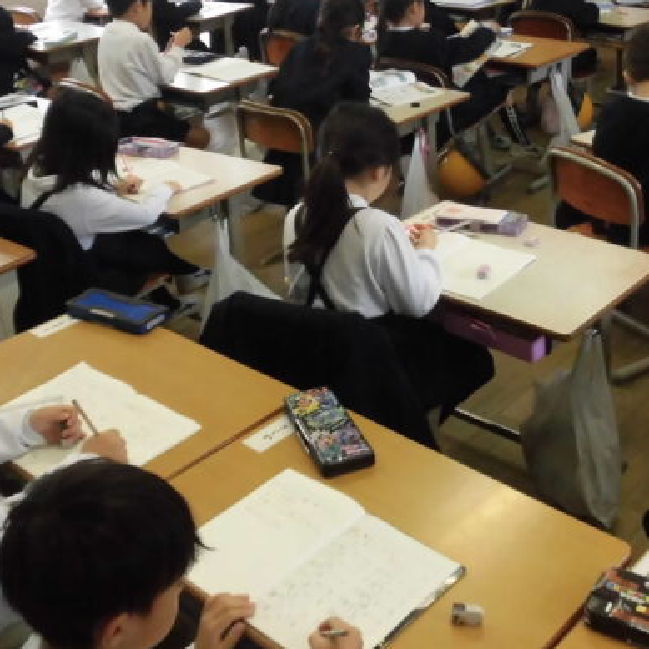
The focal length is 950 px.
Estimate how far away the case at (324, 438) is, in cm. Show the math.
Opposite edges: (304, 391), (353, 472)
Real span ≈ 16.5 cm
Span in the image = sqrt((353 - 304)^2 + (472 - 391)^2) = 95 px
Distance from the camera = focal length * real span / span in the image = 950 * 16.5 / 95 = 165.0 cm
